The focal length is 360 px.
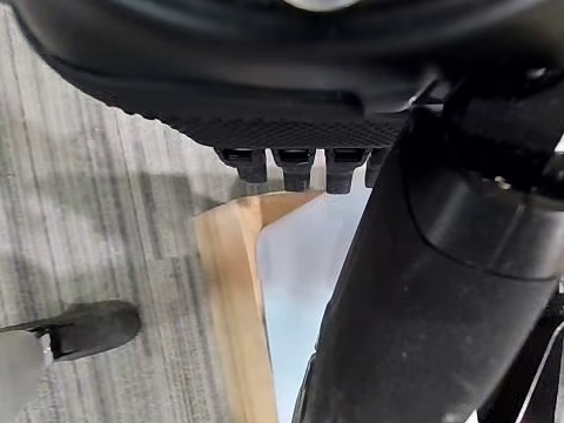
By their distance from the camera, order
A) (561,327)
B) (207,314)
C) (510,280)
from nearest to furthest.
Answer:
(510,280), (561,327), (207,314)

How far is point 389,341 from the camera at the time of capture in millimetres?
69

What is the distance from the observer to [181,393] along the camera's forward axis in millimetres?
557

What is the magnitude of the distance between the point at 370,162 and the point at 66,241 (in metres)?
0.507

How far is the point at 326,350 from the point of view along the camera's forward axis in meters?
0.081

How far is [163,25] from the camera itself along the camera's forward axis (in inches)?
1.90

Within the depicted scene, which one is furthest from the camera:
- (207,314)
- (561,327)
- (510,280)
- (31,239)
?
(207,314)

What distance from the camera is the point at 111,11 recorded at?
48mm

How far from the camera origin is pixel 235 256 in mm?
492

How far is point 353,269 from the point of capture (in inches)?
2.92

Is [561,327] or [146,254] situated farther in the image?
[146,254]

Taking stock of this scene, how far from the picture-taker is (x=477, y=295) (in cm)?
6.0

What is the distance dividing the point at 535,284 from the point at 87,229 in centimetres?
57.3

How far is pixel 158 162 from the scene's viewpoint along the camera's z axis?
58.7 cm

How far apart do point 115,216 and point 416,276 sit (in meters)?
0.557

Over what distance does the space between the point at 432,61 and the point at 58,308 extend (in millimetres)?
579

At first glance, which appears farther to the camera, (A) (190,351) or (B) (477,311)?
(A) (190,351)

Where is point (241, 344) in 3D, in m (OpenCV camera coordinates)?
(-0.059, 0.201, 0.536)

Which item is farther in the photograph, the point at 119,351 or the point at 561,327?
the point at 119,351

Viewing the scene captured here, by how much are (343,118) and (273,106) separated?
13 millimetres

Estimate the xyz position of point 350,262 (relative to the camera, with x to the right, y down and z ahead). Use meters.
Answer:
(0.015, 0.011, 0.076)

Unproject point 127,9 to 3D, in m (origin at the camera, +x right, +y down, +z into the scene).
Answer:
(-0.019, -0.025, 0.047)
